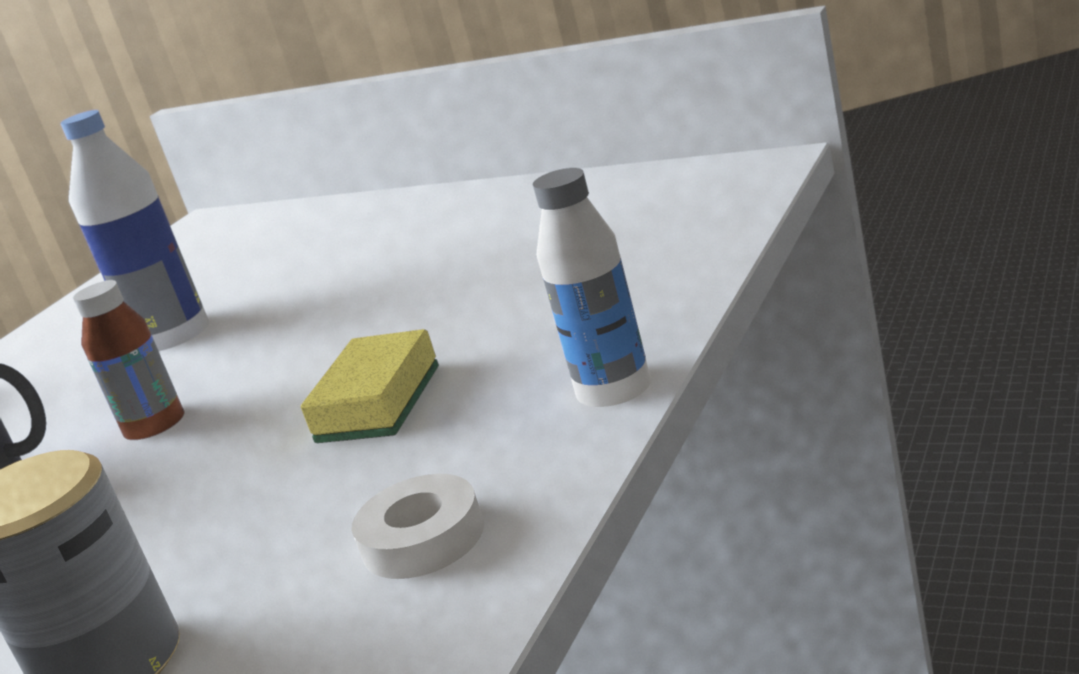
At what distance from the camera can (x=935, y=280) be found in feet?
8.10

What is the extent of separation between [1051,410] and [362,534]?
1.59m

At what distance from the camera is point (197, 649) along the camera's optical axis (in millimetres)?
640

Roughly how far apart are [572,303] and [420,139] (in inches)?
21.50

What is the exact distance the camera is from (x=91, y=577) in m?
0.59

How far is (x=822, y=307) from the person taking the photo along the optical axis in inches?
45.03

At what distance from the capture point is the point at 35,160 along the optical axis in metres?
3.43

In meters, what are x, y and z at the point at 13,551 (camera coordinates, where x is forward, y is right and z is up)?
(0.571, -0.237, -0.096)

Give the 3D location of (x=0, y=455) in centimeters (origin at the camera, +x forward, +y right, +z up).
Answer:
(85.5, -36.3, -8.0)

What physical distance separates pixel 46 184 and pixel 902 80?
2356 millimetres

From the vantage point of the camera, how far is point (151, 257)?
3.291 feet

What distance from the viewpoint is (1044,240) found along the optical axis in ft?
8.21

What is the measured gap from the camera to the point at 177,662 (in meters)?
0.63

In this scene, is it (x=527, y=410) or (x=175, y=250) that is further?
(x=175, y=250)

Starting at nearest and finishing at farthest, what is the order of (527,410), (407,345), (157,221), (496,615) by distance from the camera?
(496,615) → (527,410) → (407,345) → (157,221)

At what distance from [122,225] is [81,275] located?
2.76 m

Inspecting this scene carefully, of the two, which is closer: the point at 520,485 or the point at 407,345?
the point at 520,485
